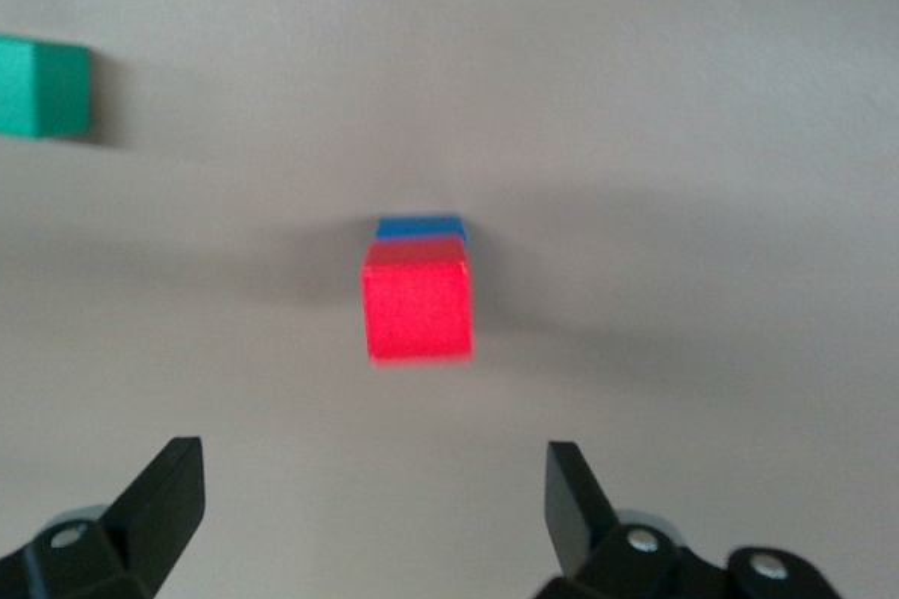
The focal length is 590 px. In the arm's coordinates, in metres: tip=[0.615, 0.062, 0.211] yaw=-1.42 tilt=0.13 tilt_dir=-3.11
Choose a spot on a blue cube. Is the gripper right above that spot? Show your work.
Blue cube: at (422, 227)
Where the gripper would land: (398, 305)
Error right in the image ≈ 0.013 m
Error up in the image ≈ 0.024 m
Image right, in the arm's axes = (cos(yaw), sin(yaw)) = (cos(-1.42), sin(-1.42)) = (0.150, -0.989)
Image up, in the arm's axes = (-sin(yaw), cos(yaw)) = (0.989, 0.150)
Move = error right × image right + error up × image up = 0.013 × (0.150, -0.989) + 0.024 × (0.989, 0.150) = (0.026, -0.009) m
New position = tip + move = (0.615, 0.062) + (0.026, -0.009) = (0.641, 0.053) m
Length of the move = √(0.026² + (-0.009)²) = 0.028 m
Lined up (within 0.02 m)? 0.028 ≥ 0.02, so no
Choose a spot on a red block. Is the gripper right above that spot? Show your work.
Red block: at (419, 307)
Where the gripper would land: (398, 305)
Error right in the image ≈ 0.011 m
Error up in the image ≈ -0.002 m
Image right, in the arm's axes = (cos(yaw), sin(yaw)) = (cos(-1.42), sin(-1.42)) = (0.150, -0.989)
Image up, in the arm's axes = (-sin(yaw), cos(yaw)) = (0.989, 0.150)
Move = error right × image right + error up × image up = 0.011 × (0.150, -0.989) + (-0.002) × (0.989, 0.150) = (0.000, -0.011) m
New position = tip + move = (0.615, 0.062) + (0.000, -0.011) = (0.615, 0.051) m
Length of the move = √(0.000² + (-0.011)²) = 0.011 m
Lined up (within 0.02 m)? 0.011 < 0.02, so yes
